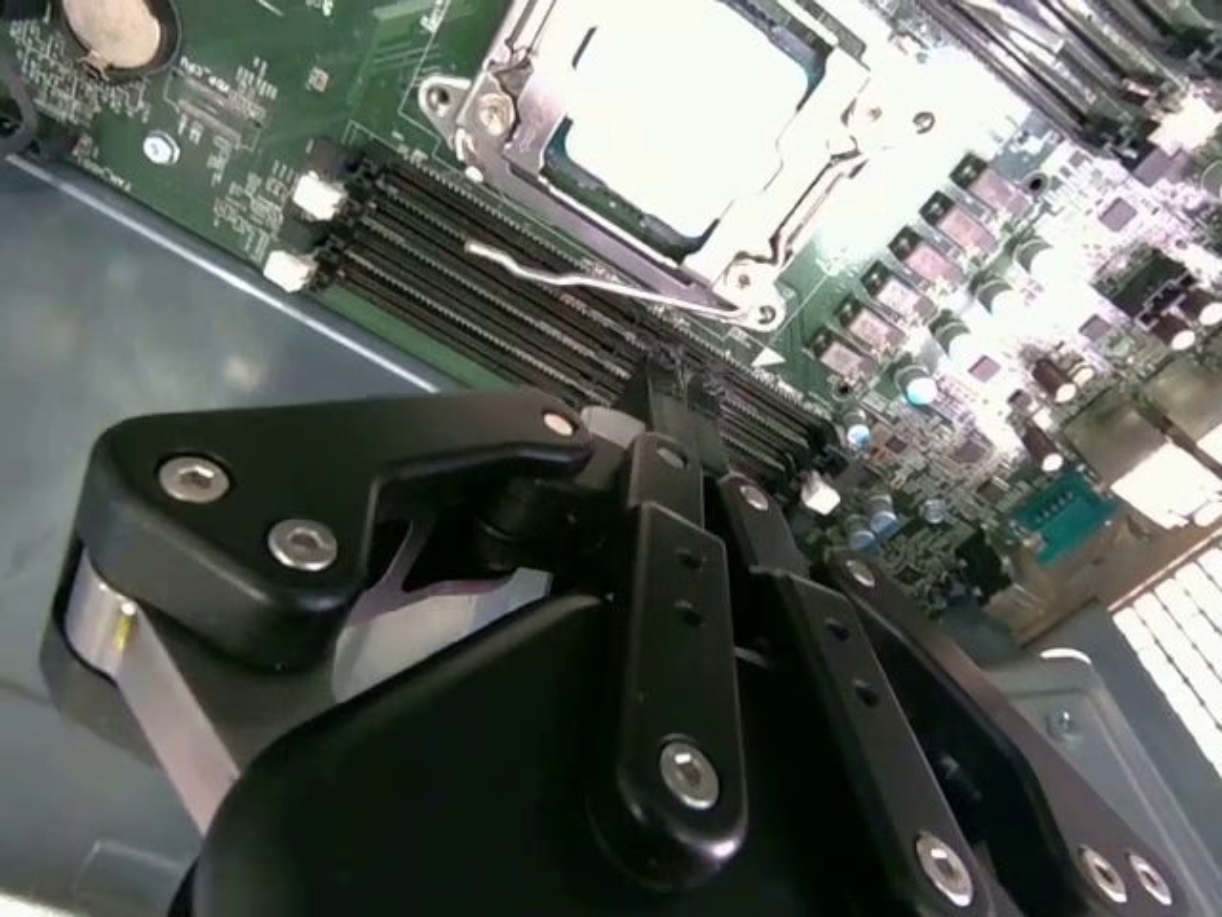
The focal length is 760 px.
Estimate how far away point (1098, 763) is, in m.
0.170
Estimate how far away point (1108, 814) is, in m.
0.086
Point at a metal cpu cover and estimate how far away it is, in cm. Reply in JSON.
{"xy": [638, 106], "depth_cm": 16.3}
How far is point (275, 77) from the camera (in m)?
0.170
